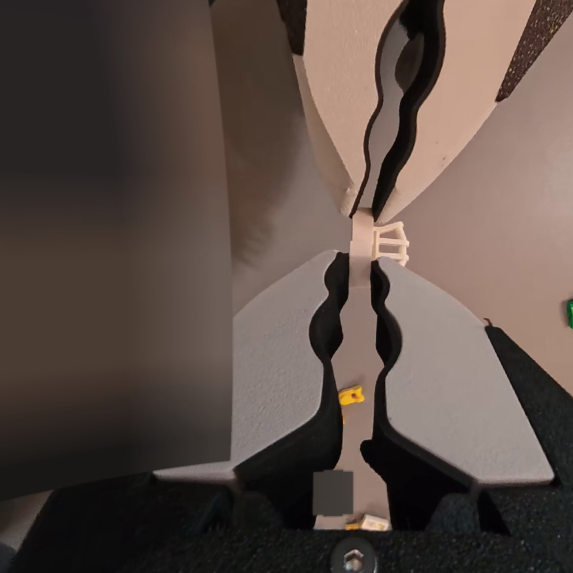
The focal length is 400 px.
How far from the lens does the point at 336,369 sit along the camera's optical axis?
0.220 m

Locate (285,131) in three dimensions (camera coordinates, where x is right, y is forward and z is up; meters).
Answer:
(0.003, 0.194, 0.074)

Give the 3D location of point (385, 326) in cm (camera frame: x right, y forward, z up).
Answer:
(2.6, 9.5, -1.0)

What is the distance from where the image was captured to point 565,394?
68 mm

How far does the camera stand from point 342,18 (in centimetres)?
10.6

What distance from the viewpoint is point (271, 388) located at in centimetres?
8.0

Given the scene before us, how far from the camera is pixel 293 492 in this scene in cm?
7.3

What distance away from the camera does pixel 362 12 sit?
0.105 m

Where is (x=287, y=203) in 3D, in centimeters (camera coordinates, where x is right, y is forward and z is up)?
(0.4, 20.1, 4.1)

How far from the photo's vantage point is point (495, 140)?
0.617ft

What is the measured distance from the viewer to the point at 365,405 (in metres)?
0.223

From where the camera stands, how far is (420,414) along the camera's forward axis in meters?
0.069

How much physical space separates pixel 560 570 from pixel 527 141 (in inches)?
8.06
